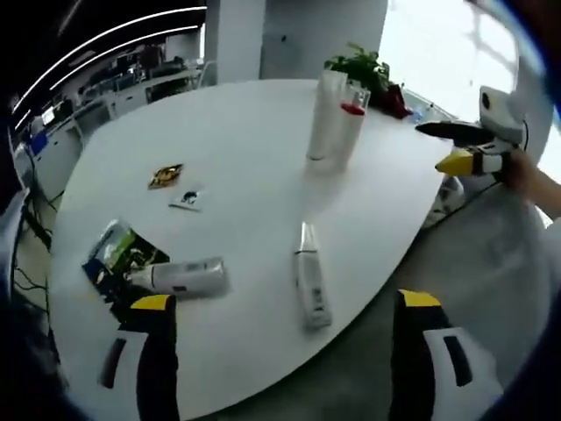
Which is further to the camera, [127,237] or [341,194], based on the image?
[341,194]

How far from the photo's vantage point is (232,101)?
632 millimetres

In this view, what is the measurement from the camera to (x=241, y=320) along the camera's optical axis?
0.546ft

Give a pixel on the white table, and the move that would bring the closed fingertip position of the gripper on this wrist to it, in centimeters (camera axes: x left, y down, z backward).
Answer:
(219, 149), offset (13.9, -18.3, -24.8)

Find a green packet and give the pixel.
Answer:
(118,254)

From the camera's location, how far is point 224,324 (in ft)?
0.526

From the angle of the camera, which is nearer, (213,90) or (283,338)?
(283,338)

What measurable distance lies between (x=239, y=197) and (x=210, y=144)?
19.8 centimetres

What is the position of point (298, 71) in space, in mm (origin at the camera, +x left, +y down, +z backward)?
(-232, -2328, -2475)

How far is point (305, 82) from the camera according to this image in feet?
3.573

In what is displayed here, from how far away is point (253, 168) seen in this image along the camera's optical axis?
0.335 meters

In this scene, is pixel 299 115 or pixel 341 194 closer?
pixel 341 194

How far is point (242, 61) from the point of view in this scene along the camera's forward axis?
2.110 m

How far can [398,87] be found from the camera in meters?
0.733

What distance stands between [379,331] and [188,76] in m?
2.721

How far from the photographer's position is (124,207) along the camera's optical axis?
0.796ft

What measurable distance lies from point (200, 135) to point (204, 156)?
11.6cm

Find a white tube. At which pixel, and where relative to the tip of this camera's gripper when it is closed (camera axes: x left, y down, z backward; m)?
[310, 285], offset (-0.029, 0.024, -0.050)

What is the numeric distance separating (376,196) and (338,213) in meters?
0.103

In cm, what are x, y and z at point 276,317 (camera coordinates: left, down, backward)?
(0.8, 11.3, -17.3)
